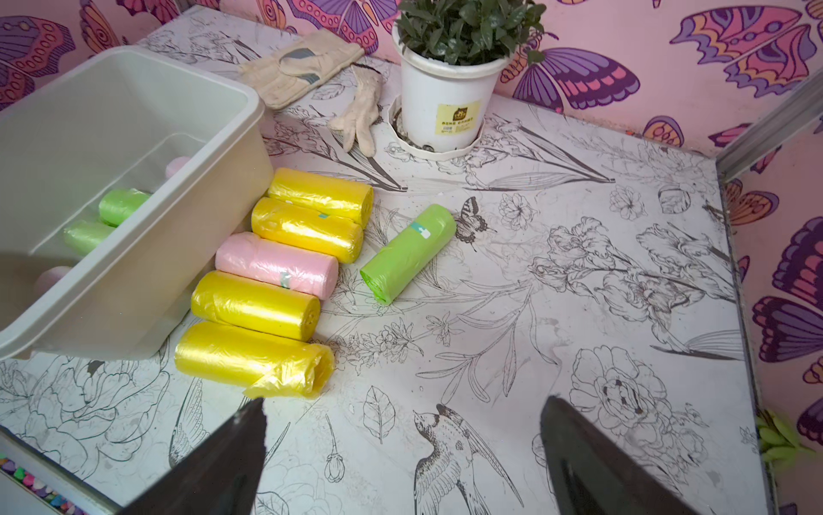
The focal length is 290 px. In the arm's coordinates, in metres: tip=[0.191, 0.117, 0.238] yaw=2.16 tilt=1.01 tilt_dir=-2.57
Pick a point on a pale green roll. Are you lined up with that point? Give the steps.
Pale green roll: pixel (84, 234)
Where the gripper would land if lowered vertically: (399, 435)
Offset right in the image ≈ -0.357 m
Offset up in the image ≈ 0.176 m
Image right, in the arm's axes = (cos(yaw), sin(yaw)) = (cos(2.16), sin(2.16)) = (-0.556, 0.831)
Image up, in the arm's axes = (-sin(yaw), cos(yaw)) = (-0.831, -0.556)
Move = offset right × image right + offset up × image up = -0.357 × (-0.556, 0.831) + 0.176 × (-0.831, -0.556) = (0.052, -0.395) m
New position = tip + move = (0.191, 0.117) + (0.052, -0.395) = (0.243, -0.278) m
Distance to move = √(0.052² + (-0.395)²) = 0.398 m
Lined up (within 0.02 m)? 0.398 ≥ 0.02, so no
